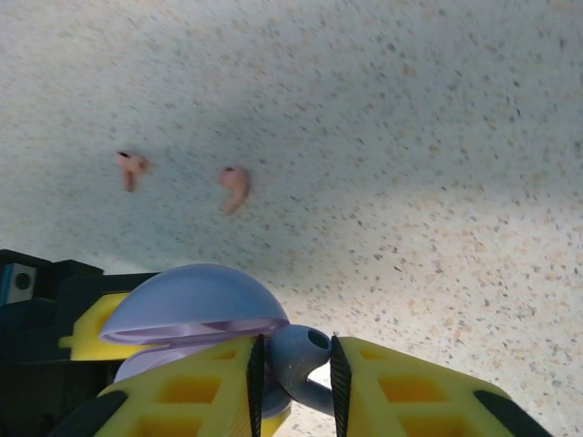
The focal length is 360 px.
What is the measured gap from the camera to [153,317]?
8.5 cm

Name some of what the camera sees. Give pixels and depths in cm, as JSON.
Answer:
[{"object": "lilac earbud", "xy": [297, 355], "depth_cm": 8.9}]

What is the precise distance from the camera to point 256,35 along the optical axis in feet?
0.750

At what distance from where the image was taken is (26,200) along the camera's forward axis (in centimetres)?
34.6

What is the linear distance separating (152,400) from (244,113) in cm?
20.0

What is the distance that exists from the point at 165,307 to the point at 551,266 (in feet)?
0.551

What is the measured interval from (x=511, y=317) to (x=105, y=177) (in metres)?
0.301

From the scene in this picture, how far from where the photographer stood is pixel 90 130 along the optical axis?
302 millimetres

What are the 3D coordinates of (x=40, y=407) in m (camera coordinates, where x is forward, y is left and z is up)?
(0.115, 0.082, -0.061)

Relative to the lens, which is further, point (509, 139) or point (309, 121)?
point (309, 121)

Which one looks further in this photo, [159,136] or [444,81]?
[159,136]

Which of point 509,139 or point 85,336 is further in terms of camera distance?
point 509,139

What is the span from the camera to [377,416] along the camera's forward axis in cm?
5.5

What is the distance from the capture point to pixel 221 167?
0.795ft

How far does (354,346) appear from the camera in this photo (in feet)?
0.268

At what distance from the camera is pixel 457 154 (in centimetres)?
17.8

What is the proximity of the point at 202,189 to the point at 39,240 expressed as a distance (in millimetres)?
203

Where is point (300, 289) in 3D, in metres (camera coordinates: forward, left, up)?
(0.218, -0.005, -0.041)
